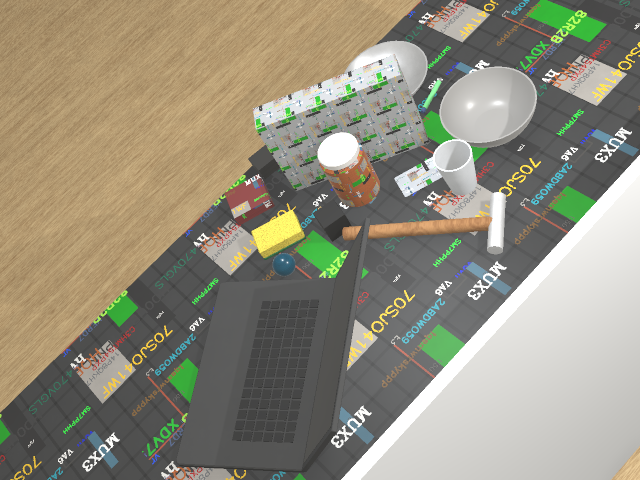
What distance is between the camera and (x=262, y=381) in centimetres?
155.2

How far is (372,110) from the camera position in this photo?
162.9 cm

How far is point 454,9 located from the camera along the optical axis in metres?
1.890

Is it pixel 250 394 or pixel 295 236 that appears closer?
pixel 250 394

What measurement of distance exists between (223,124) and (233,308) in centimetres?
133.1

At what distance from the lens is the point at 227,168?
2775mm

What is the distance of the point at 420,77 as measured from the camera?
179.9 cm

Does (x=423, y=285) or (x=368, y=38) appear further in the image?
(x=368, y=38)

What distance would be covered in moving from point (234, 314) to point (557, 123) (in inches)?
26.75

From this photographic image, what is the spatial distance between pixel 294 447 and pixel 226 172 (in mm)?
1432

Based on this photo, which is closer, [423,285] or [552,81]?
[423,285]

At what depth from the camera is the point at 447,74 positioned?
1.799m

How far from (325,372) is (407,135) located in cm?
50.2

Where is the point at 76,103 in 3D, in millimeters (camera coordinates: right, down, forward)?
(-864, -484, 3219)

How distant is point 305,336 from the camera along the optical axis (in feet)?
5.152

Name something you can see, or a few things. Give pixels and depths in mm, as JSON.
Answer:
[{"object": "card", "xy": [418, 177], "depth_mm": 1685}, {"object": "jar", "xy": [348, 169], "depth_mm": 1605}]

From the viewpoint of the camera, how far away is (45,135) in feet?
10.446

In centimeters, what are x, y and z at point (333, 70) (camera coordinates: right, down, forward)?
(4.2, -53.1, 284.1)
